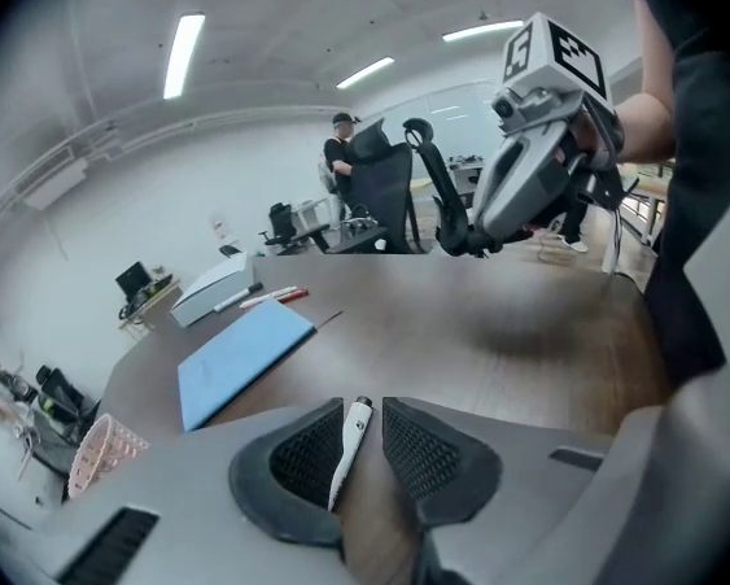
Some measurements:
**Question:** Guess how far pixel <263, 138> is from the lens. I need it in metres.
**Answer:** Looks like 3.03 m.

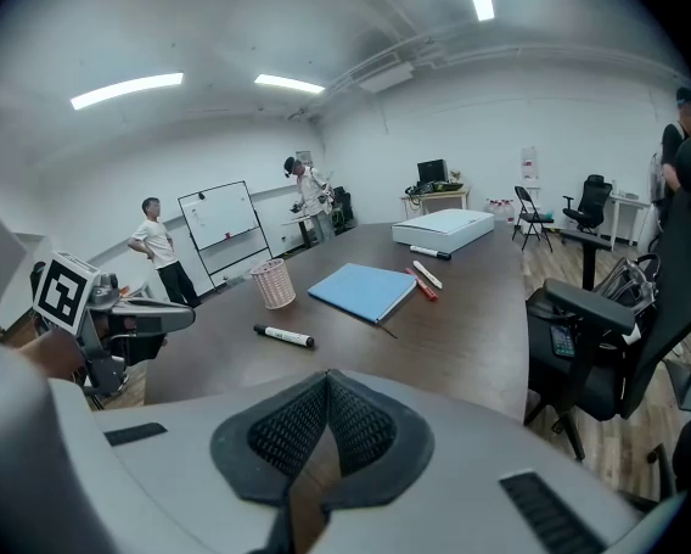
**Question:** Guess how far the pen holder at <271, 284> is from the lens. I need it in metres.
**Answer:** Looks like 0.40 m.

